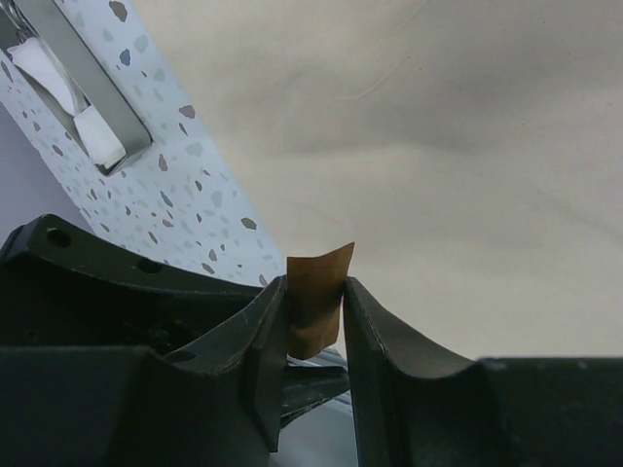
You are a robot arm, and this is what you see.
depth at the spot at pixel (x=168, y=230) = 0.472 metres
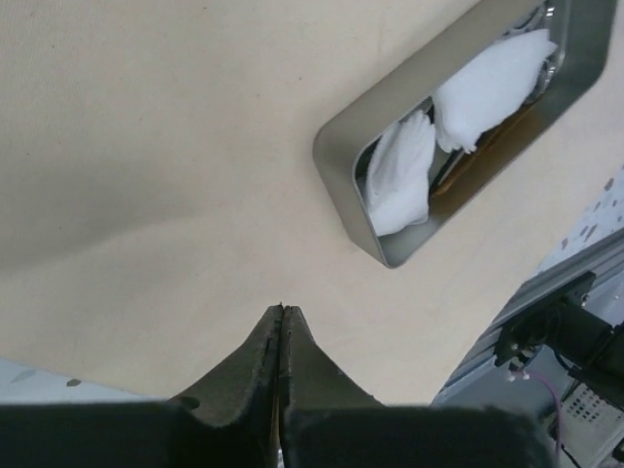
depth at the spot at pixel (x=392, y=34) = 0.200 metres
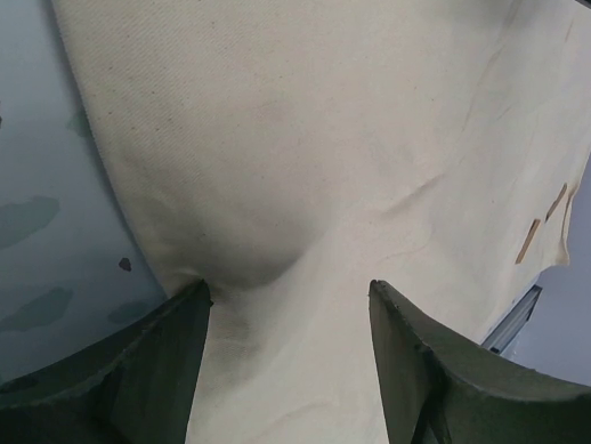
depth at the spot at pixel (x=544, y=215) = 0.538 metres
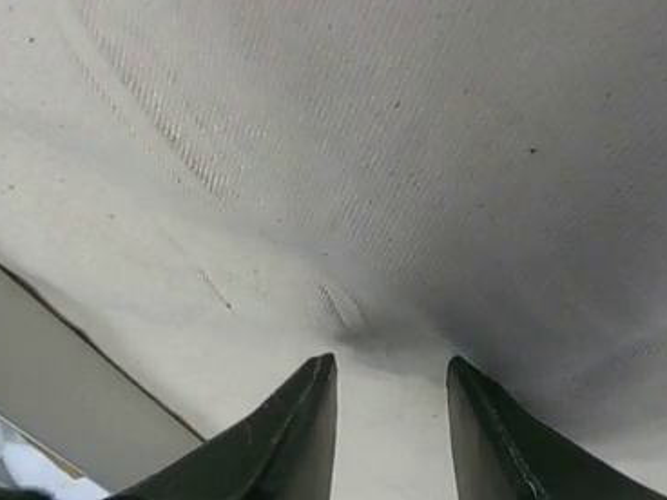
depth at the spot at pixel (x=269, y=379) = 0.176 metres
